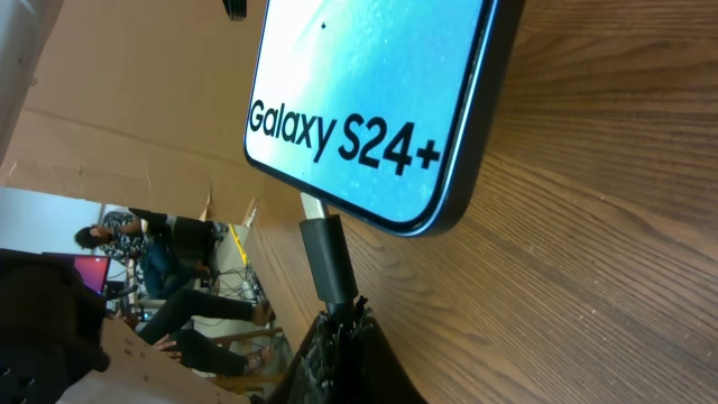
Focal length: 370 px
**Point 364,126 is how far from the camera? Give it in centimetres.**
Around 6.9 centimetres.

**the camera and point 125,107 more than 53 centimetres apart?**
Yes.

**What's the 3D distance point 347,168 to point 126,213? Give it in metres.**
Around 3.993 metres.

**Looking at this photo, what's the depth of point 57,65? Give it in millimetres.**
Around 600 millimetres.

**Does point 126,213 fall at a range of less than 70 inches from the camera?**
No.

